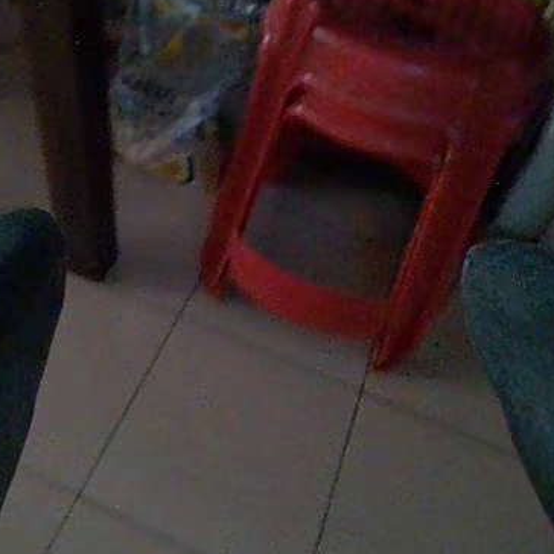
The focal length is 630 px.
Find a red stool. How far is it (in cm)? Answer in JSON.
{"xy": [399, 57], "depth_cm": 59.1}
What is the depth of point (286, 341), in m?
0.906
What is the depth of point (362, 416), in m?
0.843
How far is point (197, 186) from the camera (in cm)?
108.9
